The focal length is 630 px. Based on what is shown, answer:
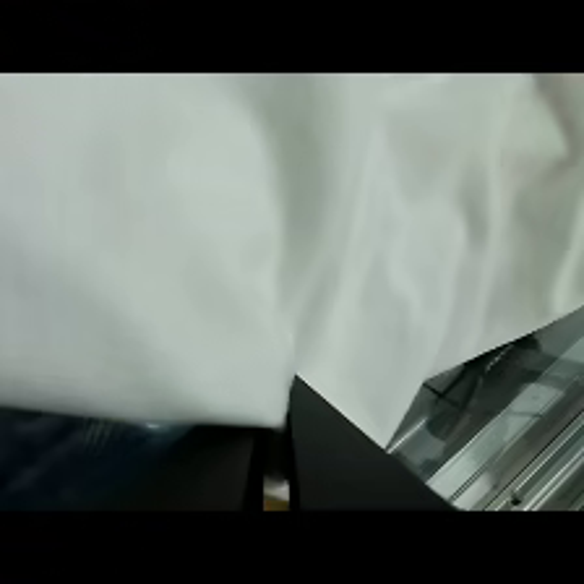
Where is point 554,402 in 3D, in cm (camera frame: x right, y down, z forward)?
(19.8, 7.1, 43.9)

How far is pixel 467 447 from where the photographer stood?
38.8 centimetres

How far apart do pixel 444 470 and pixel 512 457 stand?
0.263 ft

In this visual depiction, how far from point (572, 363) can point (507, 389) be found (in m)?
0.07

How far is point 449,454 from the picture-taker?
38.0 centimetres

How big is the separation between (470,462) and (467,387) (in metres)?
0.06

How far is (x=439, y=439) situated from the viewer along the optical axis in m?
0.37

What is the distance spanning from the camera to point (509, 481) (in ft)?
1.46

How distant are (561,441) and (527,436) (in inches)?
2.10

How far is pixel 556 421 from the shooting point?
0.46m

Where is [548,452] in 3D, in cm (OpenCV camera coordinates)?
(20.5, 11.2, 46.5)

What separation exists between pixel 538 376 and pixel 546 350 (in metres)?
0.02

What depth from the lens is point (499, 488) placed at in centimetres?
43.9

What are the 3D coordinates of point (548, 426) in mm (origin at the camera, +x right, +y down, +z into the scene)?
(200, 90, 452)

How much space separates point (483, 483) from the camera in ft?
1.39

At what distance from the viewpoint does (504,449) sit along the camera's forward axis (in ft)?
1.38

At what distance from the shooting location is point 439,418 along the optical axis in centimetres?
36.3
